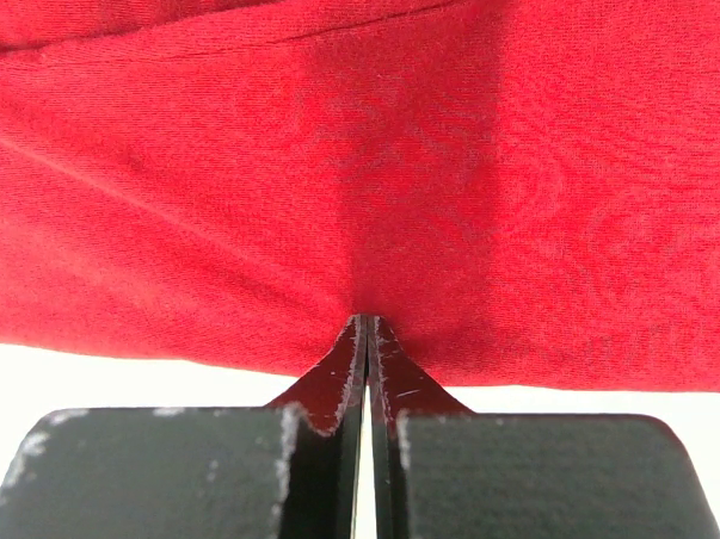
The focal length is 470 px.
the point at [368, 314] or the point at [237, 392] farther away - the point at [237, 392]
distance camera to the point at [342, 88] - 12.1 cm
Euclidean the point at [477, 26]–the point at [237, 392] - 14.4 cm
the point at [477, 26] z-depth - 10.7 cm
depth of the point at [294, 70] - 12.2 cm
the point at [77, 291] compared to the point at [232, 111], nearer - the point at [232, 111]
